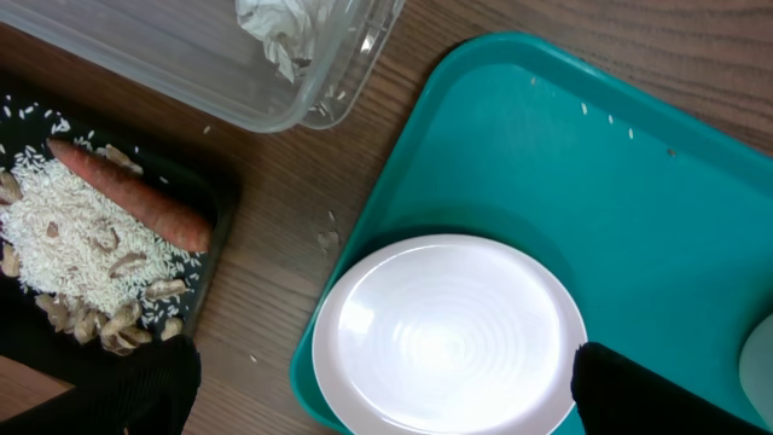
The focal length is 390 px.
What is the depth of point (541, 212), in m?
0.258
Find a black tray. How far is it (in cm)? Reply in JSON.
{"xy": [216, 198], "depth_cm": 25.5}
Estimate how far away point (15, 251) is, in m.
0.296
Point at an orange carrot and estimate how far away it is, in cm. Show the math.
Location: (133, 198)
Endpoints: (121, 207), (139, 178)
Apparent size = sqrt((139 - 121)**2 + (207 - 178)**2) = 34 px
True size ~ 2.2 cm
Distance = focal length * true size / apparent size = 390 * 2.2 / 34 = 25.2 cm
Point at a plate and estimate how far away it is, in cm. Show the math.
Location: (447, 332)
Endpoints: (313, 334), (586, 334)
Apparent size = 586 - 313 = 273 px
True size ~ 19.0 cm
Distance = focal length * true size / apparent size = 390 * 19.0 / 273 = 27.1 cm
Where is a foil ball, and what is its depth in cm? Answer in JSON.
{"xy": [284, 29], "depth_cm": 20.0}
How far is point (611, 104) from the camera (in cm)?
23.2
